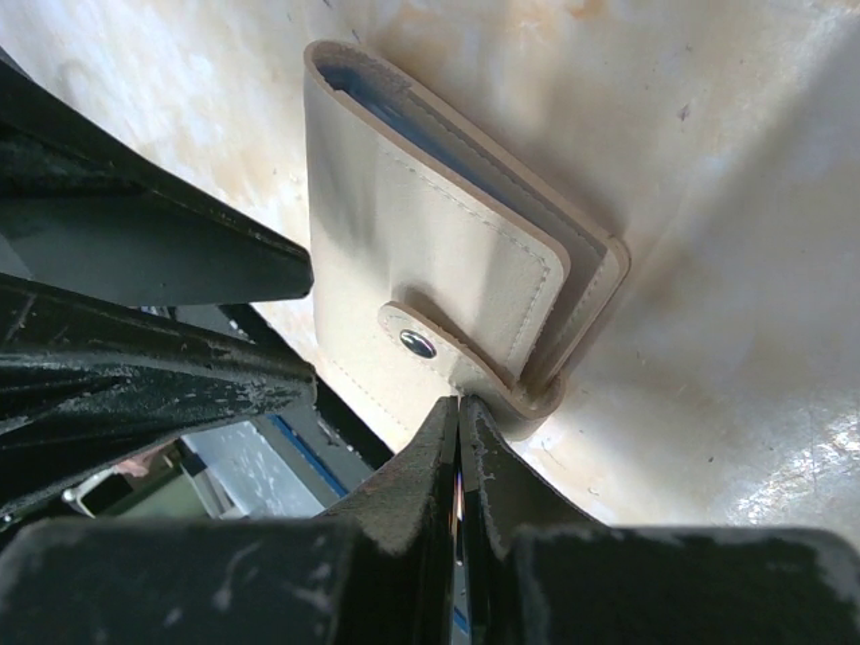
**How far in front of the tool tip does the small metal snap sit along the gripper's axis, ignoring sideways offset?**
About 0.7 centimeters, forward only.

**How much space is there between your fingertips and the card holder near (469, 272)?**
That's about 4.5 centimeters.

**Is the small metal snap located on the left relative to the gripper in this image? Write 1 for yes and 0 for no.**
1

